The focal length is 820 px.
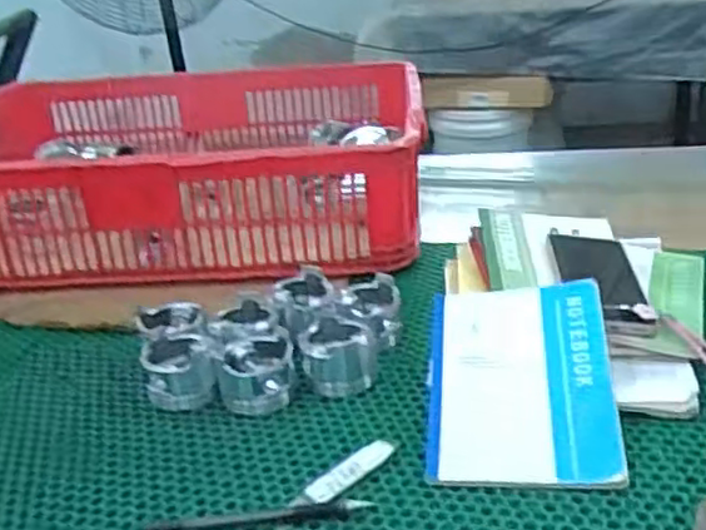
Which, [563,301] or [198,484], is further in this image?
[563,301]

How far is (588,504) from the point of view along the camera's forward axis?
0.543 m

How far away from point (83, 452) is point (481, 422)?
0.312 meters

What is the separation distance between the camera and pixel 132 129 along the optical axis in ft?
3.932

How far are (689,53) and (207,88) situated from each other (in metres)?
1.341

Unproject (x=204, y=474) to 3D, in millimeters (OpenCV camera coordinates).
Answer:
(-110, 155, 608)

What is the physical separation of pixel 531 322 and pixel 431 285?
7.66 inches

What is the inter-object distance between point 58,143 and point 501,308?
0.727 meters

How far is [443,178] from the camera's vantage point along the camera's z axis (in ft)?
3.678

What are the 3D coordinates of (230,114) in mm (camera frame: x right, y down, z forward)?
(-181, -223, 1219)

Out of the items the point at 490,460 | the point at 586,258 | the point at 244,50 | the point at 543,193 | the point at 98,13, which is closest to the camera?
the point at 490,460

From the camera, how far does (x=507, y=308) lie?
0.692 meters

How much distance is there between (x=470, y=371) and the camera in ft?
2.119

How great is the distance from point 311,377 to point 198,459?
117 millimetres

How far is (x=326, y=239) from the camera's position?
85.3 centimetres

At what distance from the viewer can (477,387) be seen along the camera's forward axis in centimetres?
63.1

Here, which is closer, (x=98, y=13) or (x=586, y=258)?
(x=586, y=258)

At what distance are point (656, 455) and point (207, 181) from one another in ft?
1.623

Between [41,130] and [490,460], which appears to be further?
[41,130]

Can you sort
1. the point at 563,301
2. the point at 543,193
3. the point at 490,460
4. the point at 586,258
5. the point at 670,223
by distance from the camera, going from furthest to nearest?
the point at 543,193, the point at 670,223, the point at 586,258, the point at 563,301, the point at 490,460

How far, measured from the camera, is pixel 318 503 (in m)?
0.558

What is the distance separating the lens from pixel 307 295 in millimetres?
774

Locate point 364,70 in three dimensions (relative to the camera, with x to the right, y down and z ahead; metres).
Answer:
(0.017, -0.273, 1.151)
